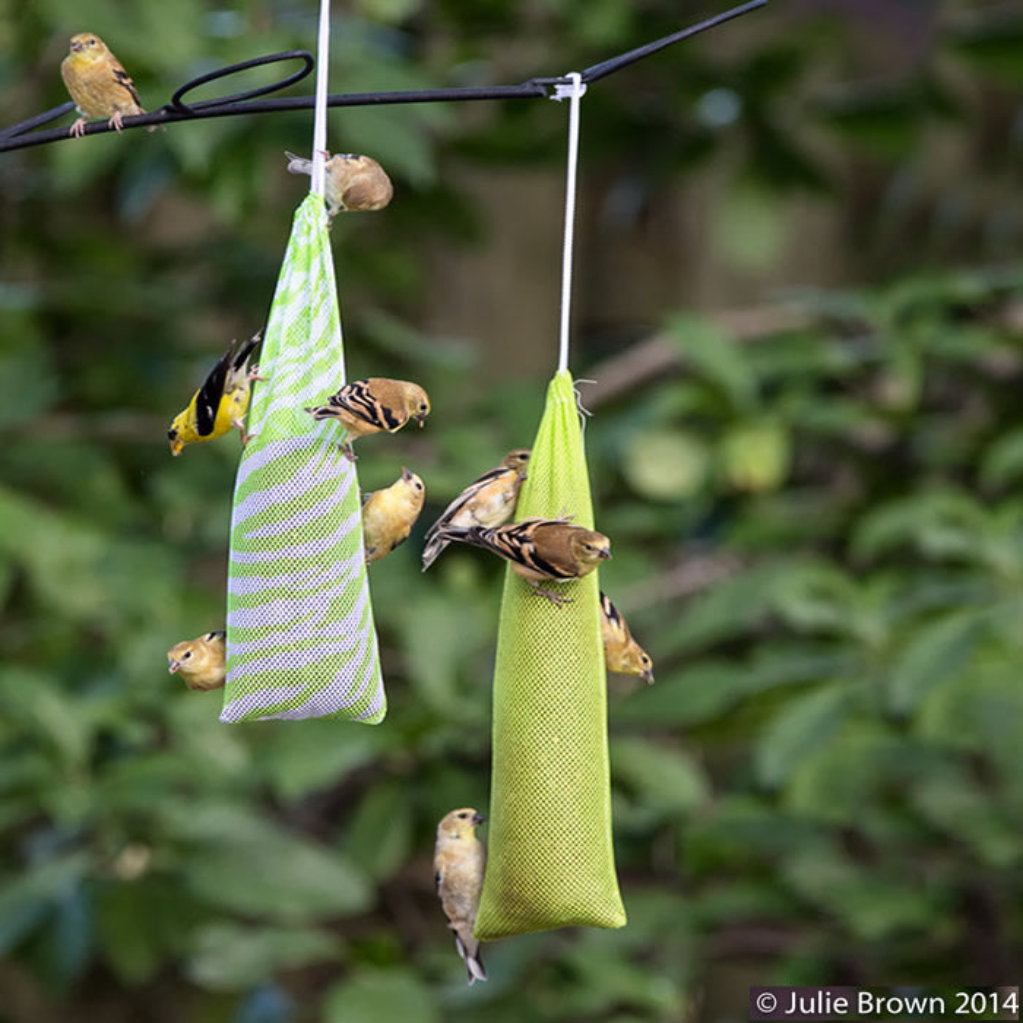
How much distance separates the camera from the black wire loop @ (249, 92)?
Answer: 145 cm
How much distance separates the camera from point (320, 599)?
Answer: 148 cm
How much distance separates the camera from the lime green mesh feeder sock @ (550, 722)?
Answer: 152 cm
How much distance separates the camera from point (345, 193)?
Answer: 152 cm
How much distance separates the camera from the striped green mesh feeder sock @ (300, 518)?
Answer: 148 cm
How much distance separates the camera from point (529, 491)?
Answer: 155 cm
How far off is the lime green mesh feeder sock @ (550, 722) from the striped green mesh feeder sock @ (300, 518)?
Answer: 23 cm
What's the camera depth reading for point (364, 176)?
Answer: 151 cm
